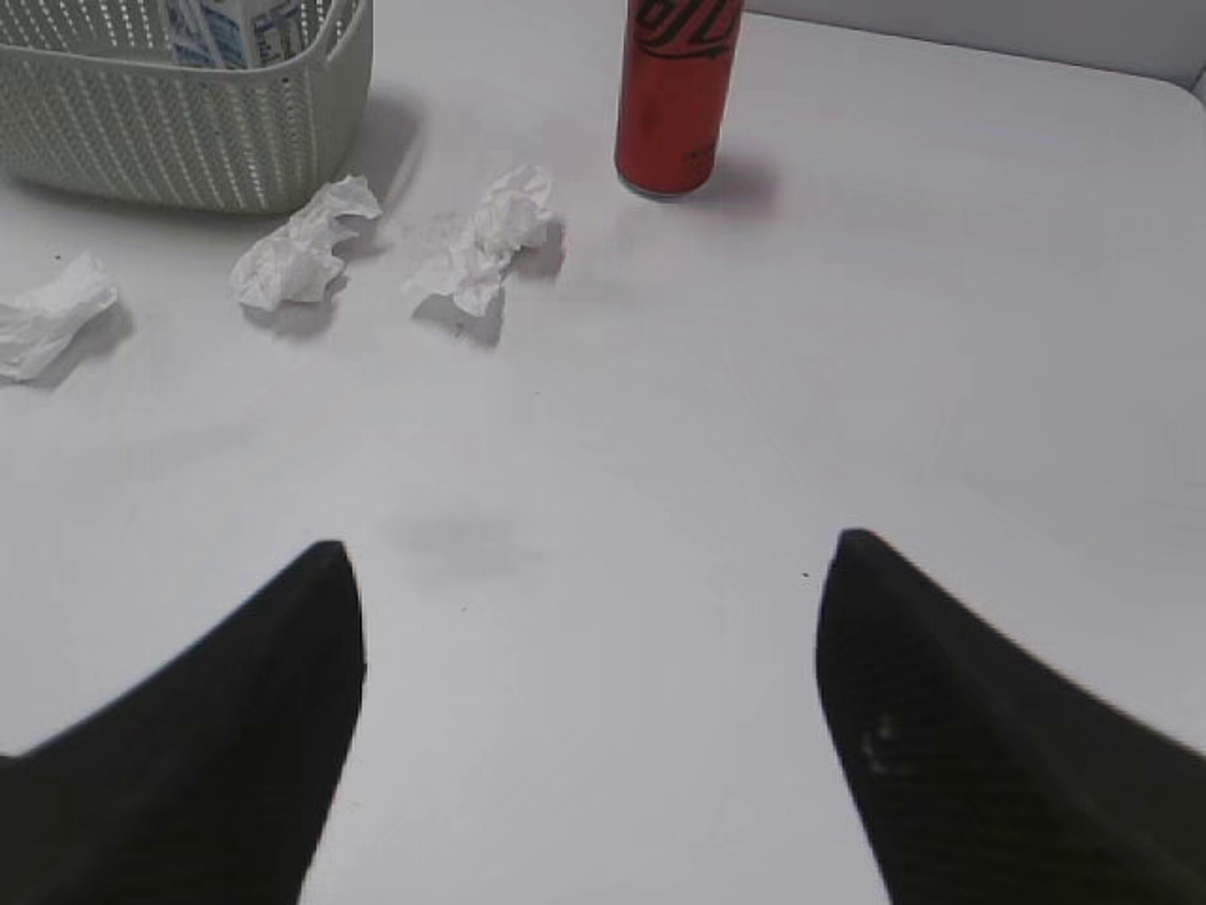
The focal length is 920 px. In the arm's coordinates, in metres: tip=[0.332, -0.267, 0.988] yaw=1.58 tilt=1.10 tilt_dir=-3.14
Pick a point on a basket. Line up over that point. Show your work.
Basket: at (181, 121)
Spot straight below the gripper: below the image
Error right in the image ≈ -0.174 m
Error up in the image ≈ 0.306 m
Image right, in the arm's axes = (cos(yaw), sin(yaw)) = (cos(1.58), sin(1.58)) = (-0.009, 1.000)
Image up, in the arm's axes = (-sin(yaw), cos(yaw)) = (-1.000, -0.009)
Move = error right × image right + error up × image up = -0.174 × (-0.009, 1.000) + 0.306 × (-1.000, -0.009) = (-0.304, -0.177) m
Target = tip + move = (0.332, -0.267) + (-0.304, -0.177) = (0.028, -0.444) m
Length of the move = √((-0.304)² + (-0.177)²) = 0.352 m
Lined up before moving (within 0.02 m)? 0.352 ≥ 0.02, so no
